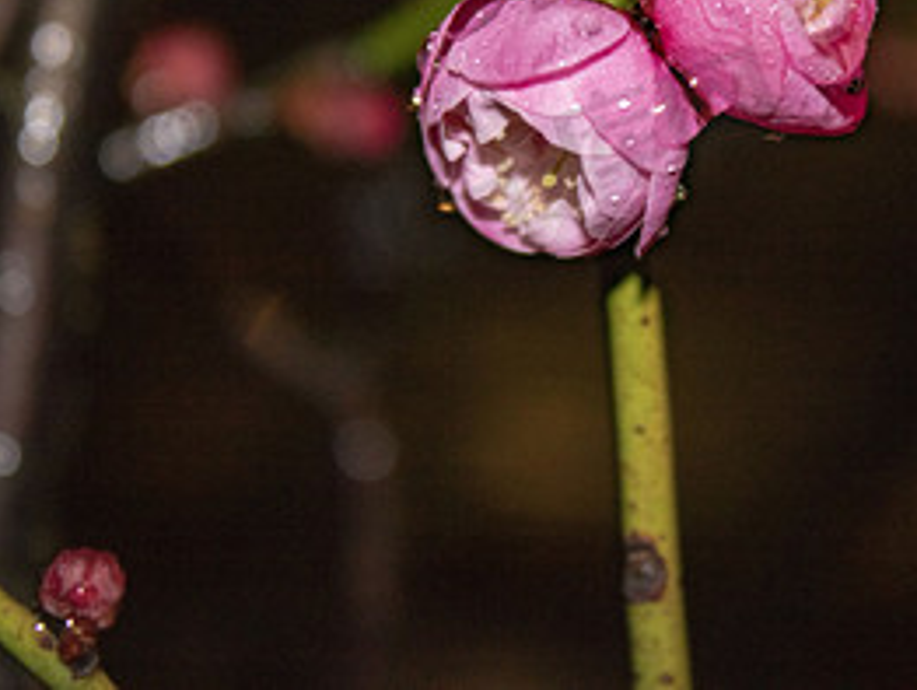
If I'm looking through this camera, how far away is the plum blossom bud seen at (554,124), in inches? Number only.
5.9
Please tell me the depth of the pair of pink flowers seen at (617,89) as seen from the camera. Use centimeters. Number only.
14.6
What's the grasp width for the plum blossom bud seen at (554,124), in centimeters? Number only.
1.6
